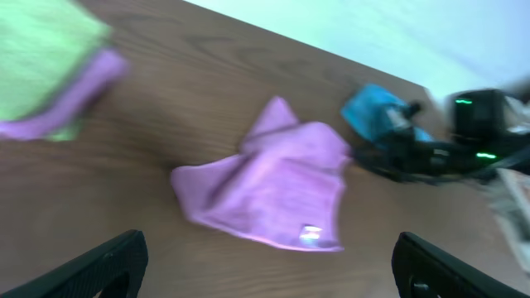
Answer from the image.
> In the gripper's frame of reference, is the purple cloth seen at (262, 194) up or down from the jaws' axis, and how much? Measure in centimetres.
For the arm to point straight at the purple cloth seen at (262, 194), its up/down shift in the gripper's frame is 15.7 cm down.
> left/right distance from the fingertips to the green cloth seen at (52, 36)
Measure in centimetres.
21.4 cm to the left to line up with the green cloth seen at (52, 36).
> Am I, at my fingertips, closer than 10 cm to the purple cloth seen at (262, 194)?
No
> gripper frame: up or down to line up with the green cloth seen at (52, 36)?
In the gripper's frame, the vertical direction toward the green cloth seen at (52, 36) is up.
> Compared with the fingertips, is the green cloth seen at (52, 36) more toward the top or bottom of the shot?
The green cloth seen at (52, 36) is nearer the top of the shot than the fingertips.
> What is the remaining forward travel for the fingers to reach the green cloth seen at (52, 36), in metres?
The green cloth seen at (52, 36) is 0.217 m ahead.
